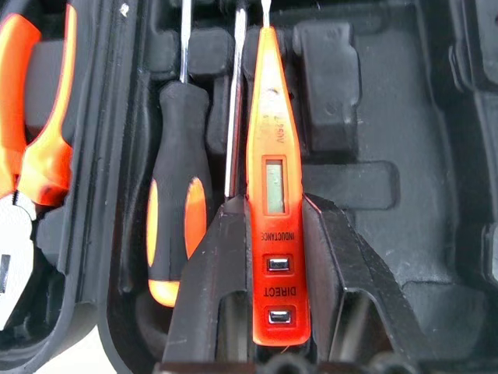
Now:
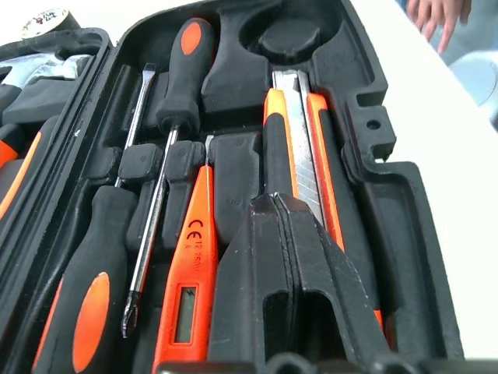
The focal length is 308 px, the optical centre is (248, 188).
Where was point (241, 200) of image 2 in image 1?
[339, 107]
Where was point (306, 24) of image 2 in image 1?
out of view
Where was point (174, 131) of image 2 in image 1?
[243, 12]
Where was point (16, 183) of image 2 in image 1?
[68, 76]
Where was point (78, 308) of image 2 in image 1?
[179, 213]
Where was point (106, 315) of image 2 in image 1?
[206, 219]
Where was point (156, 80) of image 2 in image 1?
out of view
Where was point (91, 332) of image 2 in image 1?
[197, 234]
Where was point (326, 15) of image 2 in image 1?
out of view
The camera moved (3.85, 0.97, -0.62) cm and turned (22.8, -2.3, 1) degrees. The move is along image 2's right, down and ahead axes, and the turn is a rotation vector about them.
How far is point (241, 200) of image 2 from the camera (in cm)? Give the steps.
Match in image 1: (339, 107)
Lens distortion: small
Without the rotation = (339, 107) rotated by (-22.8, 2.3, -1) degrees = (350, 230)
Shift in x = 350 − 241 = 109 px
Pixels from centre = 350 − 248 = 102 px
Depth = (focal length × move right − pixels from centre × move ahead) / shift = (308 × 3.85 − 102 × (-0.62)) / 109 = (1185.8 − (-63.24)) / 109 = 1249.04 / 109 = 11.5 cm
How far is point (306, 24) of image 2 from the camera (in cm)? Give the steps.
Match in image 1: out of view, so can't triangulate
Depth ≈ 17.9 cm
